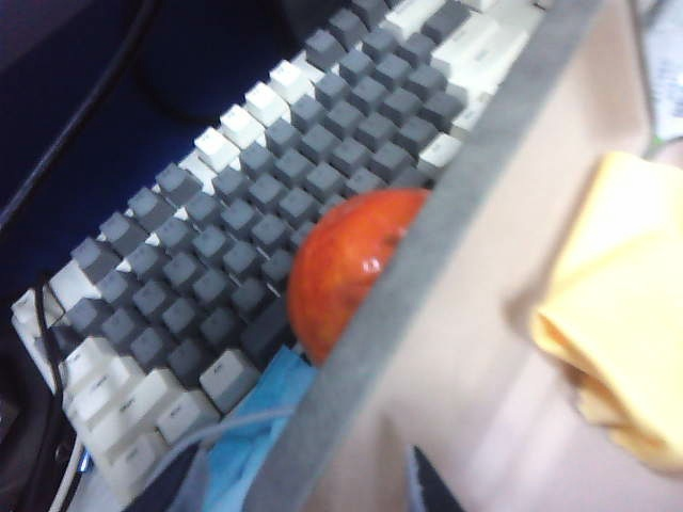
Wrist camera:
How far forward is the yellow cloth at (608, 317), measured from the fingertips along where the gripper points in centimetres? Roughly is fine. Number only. 4
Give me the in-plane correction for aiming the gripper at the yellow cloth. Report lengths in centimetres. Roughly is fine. 8 to the right; 1 up
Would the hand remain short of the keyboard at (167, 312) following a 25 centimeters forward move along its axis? No.
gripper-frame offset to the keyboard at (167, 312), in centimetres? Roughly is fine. 8 to the left; 6 down; 12 forward
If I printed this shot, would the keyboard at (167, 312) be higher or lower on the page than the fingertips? Higher.
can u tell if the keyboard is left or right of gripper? left
